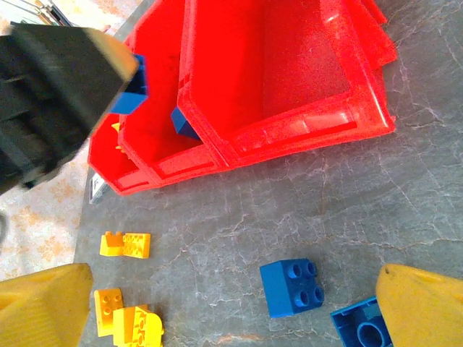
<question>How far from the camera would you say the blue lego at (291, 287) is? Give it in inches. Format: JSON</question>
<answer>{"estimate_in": 6.8}</answer>
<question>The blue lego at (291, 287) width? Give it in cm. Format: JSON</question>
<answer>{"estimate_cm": 3.5}</answer>
